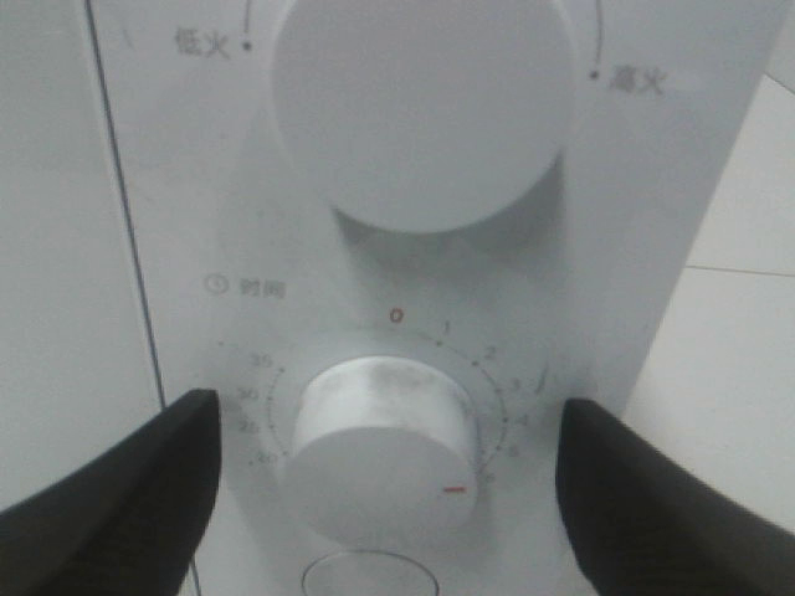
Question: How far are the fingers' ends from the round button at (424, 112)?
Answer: approximately 2.7 inches

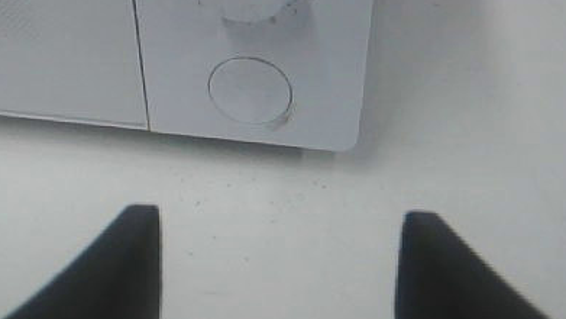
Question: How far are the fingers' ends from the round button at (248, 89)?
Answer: approximately 7.0 inches

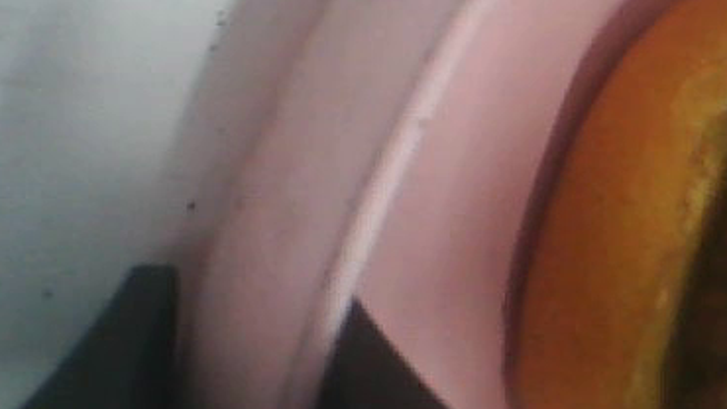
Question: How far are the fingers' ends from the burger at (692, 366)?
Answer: approximately 2.5 inches

